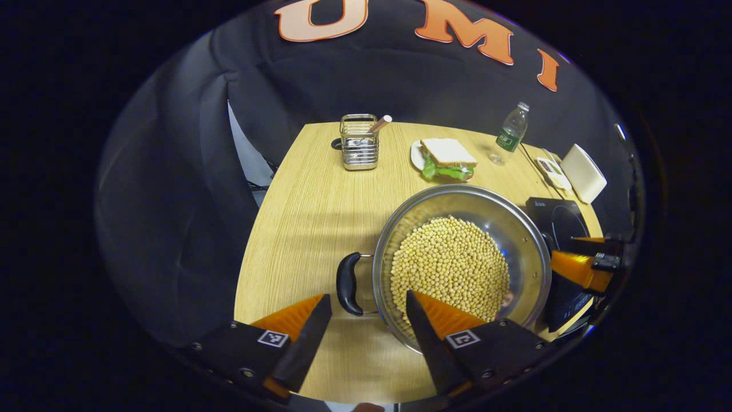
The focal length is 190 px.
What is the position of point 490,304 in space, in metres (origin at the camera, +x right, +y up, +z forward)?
(0.192, -0.165, 0.194)

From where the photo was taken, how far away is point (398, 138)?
0.47m

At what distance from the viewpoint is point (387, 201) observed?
1.094ft

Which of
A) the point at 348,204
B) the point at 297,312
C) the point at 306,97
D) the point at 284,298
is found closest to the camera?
the point at 297,312

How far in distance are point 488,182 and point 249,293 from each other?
1.775ft

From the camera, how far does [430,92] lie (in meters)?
0.41

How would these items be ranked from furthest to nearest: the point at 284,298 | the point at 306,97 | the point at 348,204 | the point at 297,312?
the point at 306,97 > the point at 348,204 > the point at 284,298 > the point at 297,312

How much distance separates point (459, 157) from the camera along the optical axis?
350 mm

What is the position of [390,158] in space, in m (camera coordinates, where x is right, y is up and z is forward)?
(0.060, 0.135, 0.413)

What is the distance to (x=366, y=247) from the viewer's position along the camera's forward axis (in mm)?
277

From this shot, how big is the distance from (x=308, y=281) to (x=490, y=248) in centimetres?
30.2

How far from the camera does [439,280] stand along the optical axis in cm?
22.6

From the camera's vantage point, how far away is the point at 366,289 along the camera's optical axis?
0.23 metres

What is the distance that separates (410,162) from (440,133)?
0.703ft

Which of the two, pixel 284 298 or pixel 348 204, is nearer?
pixel 284 298

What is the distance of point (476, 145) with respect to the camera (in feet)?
1.52

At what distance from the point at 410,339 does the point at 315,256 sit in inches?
7.53

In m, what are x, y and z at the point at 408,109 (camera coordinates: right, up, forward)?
(0.136, 0.357, 0.485)

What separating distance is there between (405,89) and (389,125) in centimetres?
14.6

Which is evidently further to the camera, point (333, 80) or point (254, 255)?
point (333, 80)

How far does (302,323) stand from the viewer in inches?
3.33

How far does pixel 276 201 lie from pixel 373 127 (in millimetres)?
244

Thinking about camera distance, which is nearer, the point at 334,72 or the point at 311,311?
the point at 311,311
